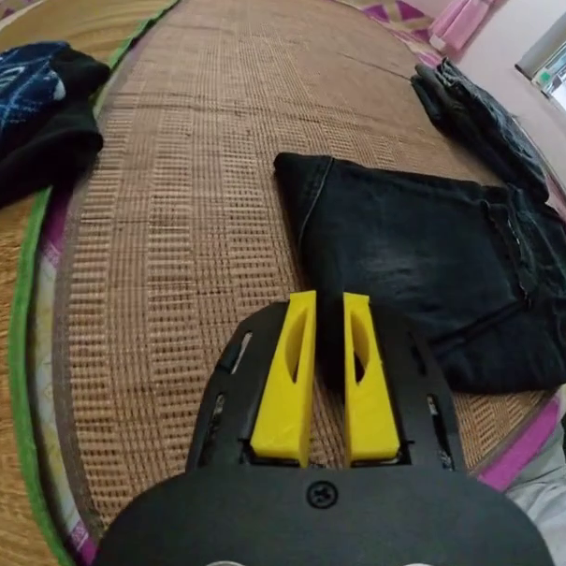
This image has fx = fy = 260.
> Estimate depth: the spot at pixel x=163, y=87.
Approximately 28.5cm.
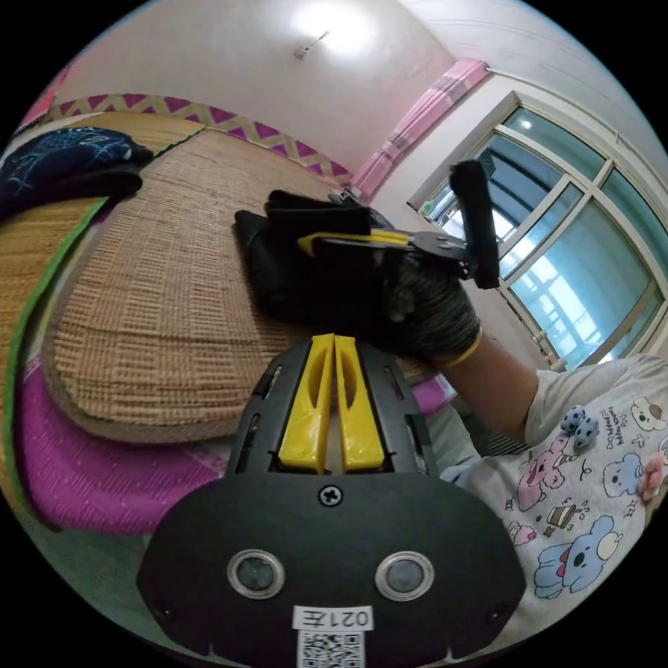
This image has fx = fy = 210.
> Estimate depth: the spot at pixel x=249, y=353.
Approximately 20.7cm.
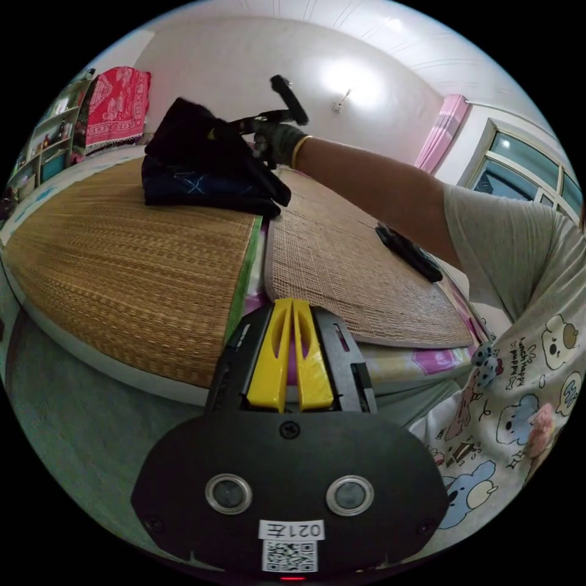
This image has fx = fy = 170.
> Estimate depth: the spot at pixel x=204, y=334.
Approximately 19.0cm.
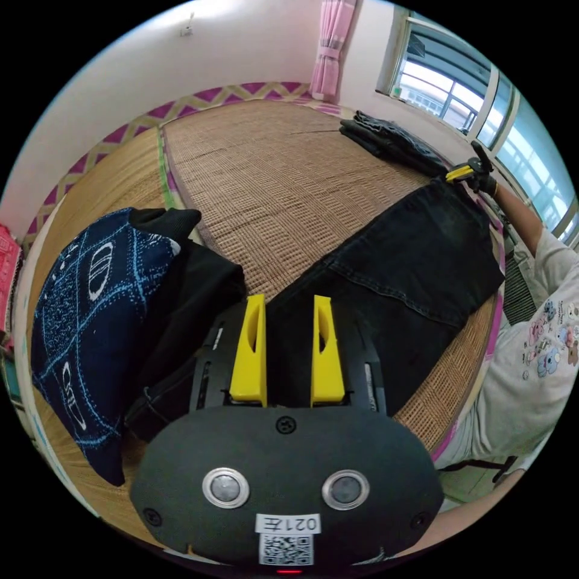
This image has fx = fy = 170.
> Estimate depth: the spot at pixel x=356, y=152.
Approximately 39.6cm.
